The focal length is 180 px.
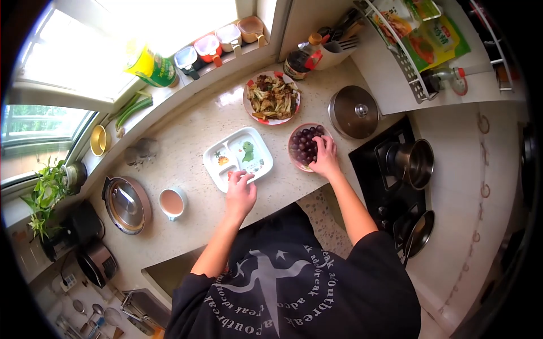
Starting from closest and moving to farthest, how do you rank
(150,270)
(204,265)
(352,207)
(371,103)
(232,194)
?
(204,265), (352,207), (232,194), (371,103), (150,270)

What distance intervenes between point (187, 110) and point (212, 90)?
12.1 centimetres

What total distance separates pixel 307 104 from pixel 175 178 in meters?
0.612

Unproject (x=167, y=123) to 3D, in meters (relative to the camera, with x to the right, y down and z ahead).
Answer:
(-0.390, -0.169, 0.596)

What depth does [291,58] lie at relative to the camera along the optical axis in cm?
49.1

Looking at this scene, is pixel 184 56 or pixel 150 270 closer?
pixel 184 56

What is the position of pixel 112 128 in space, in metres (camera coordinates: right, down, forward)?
(-0.584, -0.140, 0.458)

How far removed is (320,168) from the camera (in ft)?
1.839

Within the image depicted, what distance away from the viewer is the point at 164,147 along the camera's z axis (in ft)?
2.079

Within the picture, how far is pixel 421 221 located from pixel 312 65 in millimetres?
985

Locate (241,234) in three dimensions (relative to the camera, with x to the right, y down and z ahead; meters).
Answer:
(-0.102, 0.284, 0.678)

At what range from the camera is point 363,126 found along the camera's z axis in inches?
25.23

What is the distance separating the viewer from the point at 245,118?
63.8 centimetres

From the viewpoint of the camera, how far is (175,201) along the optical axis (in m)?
0.605

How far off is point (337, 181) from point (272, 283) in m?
0.350

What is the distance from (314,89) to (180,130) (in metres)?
0.566

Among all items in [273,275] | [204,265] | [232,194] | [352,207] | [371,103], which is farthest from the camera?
[371,103]

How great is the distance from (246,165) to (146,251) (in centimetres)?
70.5

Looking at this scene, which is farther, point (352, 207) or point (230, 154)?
point (230, 154)

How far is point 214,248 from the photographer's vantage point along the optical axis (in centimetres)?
40.4

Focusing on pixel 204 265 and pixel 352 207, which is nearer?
pixel 204 265

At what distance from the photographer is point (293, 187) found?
67.6 cm

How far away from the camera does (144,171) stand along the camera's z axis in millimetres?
653
